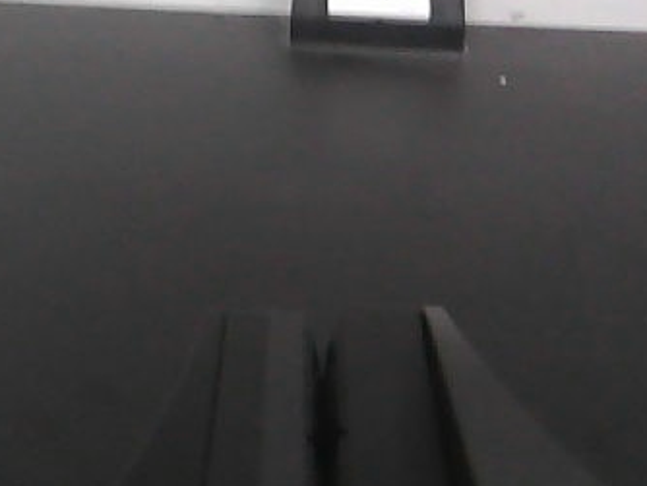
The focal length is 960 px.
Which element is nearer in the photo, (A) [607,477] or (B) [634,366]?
(A) [607,477]

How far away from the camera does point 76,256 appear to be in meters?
0.483

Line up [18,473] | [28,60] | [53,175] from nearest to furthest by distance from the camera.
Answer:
[18,473] → [53,175] → [28,60]

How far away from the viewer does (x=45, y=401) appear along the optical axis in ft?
1.278

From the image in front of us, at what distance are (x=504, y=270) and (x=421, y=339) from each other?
389 millimetres

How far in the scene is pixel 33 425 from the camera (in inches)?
14.91

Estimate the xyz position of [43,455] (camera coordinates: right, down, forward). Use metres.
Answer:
(-0.103, 0.078, 0.365)

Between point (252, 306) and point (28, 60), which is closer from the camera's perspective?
point (252, 306)

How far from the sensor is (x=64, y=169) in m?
0.567

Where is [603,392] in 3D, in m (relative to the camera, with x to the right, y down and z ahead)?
(0.116, 0.061, 0.410)

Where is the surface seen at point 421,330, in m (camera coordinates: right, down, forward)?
(0.011, 0.010, 0.111)

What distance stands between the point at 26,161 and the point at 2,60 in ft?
0.609

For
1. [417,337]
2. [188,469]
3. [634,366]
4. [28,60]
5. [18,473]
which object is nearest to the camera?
[188,469]

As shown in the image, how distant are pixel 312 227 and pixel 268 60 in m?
0.269

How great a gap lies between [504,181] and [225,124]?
7.45 inches

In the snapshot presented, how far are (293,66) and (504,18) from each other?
23.6cm

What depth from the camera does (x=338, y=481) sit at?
0.089 meters

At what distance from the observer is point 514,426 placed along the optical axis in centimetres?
9.2

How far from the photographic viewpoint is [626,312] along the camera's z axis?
0.462 metres

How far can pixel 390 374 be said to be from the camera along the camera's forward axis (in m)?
0.103

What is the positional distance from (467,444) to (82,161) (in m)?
0.520

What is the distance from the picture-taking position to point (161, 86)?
690 millimetres

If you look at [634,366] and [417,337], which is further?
[634,366]
